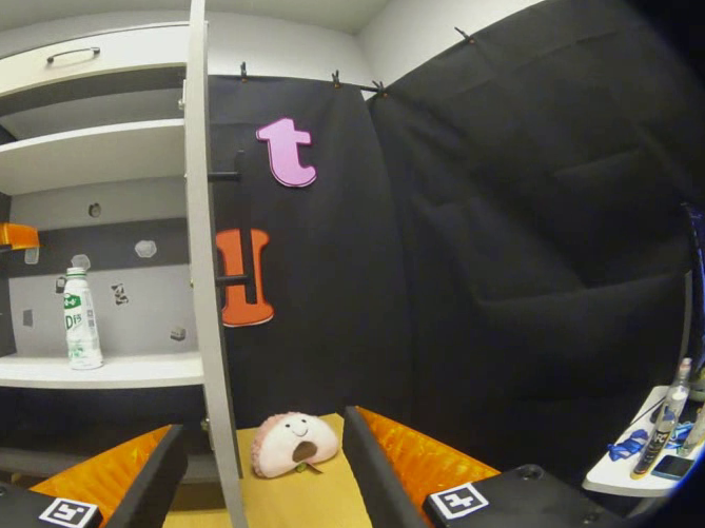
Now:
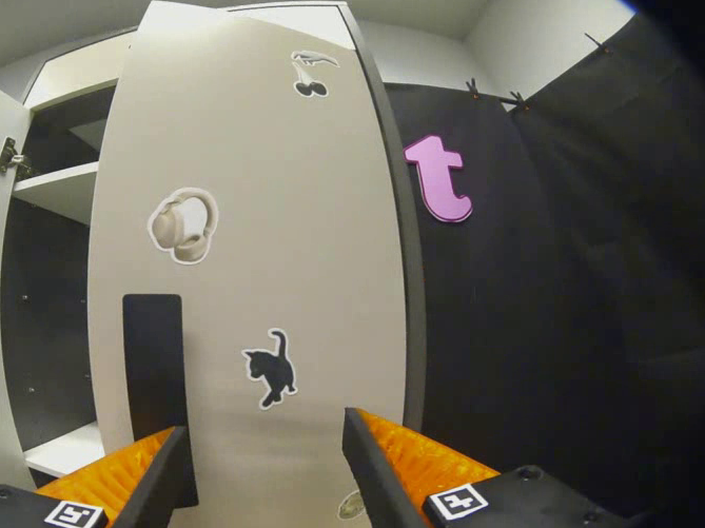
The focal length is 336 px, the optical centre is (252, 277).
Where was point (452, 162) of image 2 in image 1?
[301, 140]
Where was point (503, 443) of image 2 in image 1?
[363, 374]
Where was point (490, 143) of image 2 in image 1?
[340, 124]
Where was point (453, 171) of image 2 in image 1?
[301, 146]
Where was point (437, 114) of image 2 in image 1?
[295, 101]
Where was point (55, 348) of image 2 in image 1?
out of view
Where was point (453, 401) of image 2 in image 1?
[305, 333]
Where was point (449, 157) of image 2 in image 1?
[298, 135]
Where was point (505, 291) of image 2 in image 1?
[344, 242]
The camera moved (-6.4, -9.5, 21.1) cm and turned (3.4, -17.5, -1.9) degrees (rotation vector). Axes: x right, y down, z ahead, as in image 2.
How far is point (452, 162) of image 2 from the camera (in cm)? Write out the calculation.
Match in image 1: (301, 140)
Lens distortion: too large to triangulate
Depth by eye ≈ 77.3 cm
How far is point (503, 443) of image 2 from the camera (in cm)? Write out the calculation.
Match in image 1: (363, 374)
Lens distortion: too large to triangulate
Depth by eye ≈ 65.5 cm
